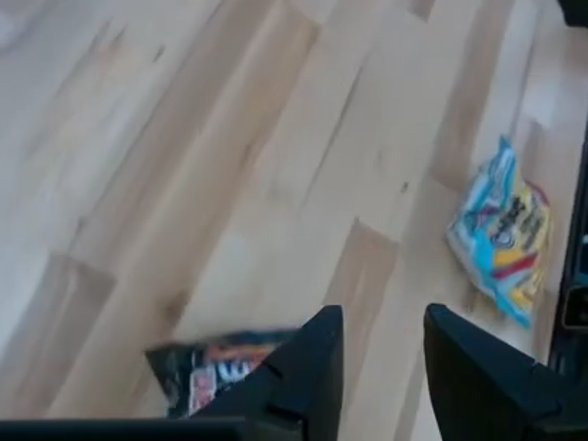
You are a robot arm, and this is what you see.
<question>Which side of the fingers is the packet located at column 500, row 229 on, and how far over?</question>
<answer>0.120 m to the right</answer>
<question>Teleop check — nudging the hand 0.5 m forward, would it still be short of the packet located at column 500, row 229? Answer yes or no.</question>
<answer>no</answer>
